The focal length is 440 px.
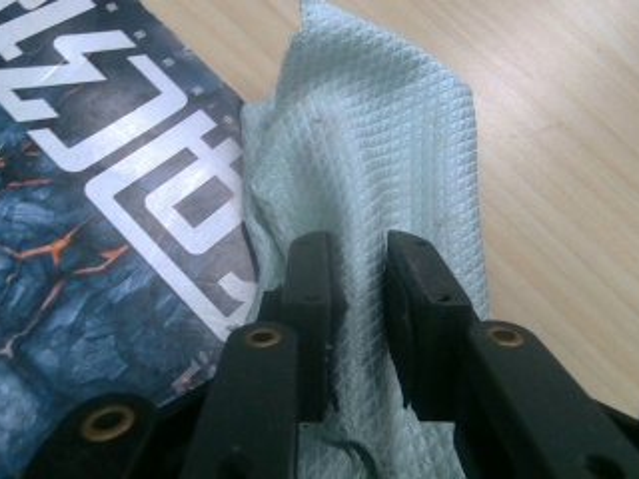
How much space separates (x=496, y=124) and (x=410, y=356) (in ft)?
0.412

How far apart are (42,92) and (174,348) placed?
8.1 cm

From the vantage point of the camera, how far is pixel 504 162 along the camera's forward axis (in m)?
0.161

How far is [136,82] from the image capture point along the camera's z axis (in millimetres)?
127

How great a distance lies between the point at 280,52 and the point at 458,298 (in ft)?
0.401

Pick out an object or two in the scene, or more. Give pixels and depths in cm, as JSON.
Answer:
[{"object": "cover", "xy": [14, 200], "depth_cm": 10.7}]

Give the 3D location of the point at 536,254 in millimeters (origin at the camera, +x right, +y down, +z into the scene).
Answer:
(74, 5, 148)

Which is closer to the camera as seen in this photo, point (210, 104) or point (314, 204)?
point (314, 204)

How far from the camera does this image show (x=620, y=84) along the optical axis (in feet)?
0.639

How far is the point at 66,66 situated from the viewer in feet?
0.409

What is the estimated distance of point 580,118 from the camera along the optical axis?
180 millimetres

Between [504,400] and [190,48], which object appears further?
[190,48]

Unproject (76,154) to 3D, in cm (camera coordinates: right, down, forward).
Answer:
(-6.5, -2.3, 11.5)

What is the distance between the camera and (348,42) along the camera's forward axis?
103 mm

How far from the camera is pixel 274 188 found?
0.329 feet

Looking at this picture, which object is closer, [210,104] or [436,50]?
[210,104]

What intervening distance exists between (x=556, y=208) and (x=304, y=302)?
0.127 meters

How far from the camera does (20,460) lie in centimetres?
8.9
